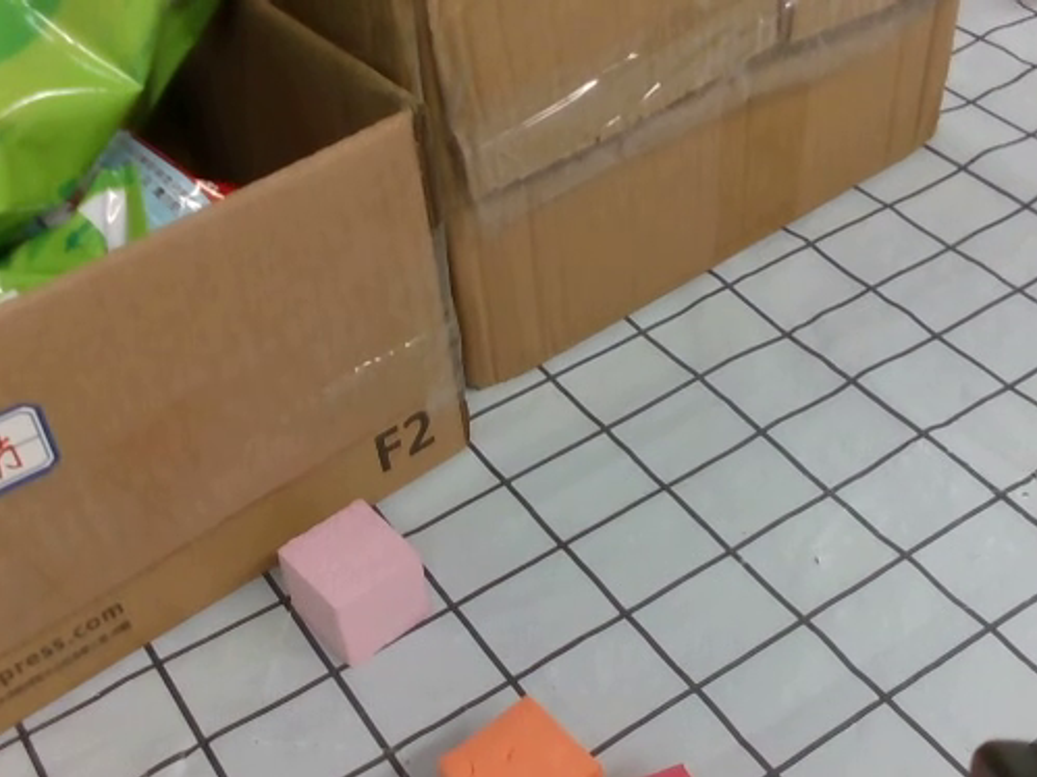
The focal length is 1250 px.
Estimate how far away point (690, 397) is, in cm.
52.1
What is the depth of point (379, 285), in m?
0.425
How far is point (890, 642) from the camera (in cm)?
43.0
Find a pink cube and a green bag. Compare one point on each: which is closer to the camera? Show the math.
Pink cube: at (354, 576), depth ≈ 43.0 cm
Green bag: at (21, 84), depth ≈ 36.2 cm
Comparison: 36.2 < 43.0
Closer to the camera: green bag
